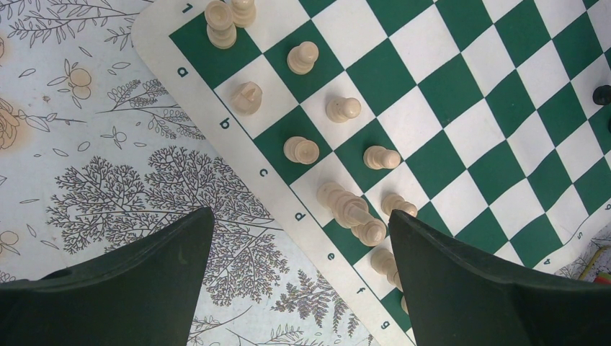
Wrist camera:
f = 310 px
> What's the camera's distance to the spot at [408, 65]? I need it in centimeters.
20.7 centimeters
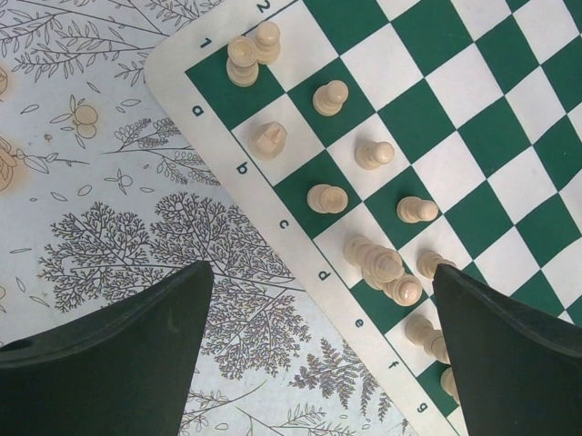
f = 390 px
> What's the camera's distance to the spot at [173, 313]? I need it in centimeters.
11.4 centimeters
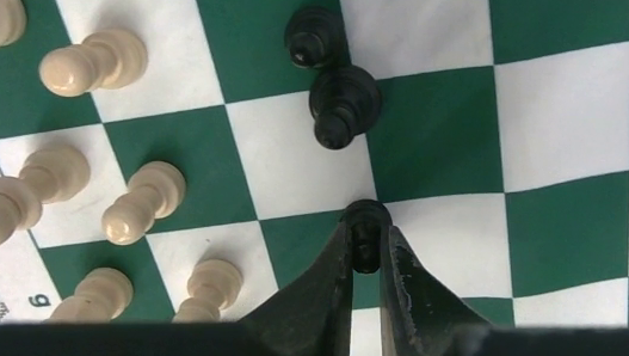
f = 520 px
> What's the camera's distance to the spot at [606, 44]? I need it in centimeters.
12.5 centimeters
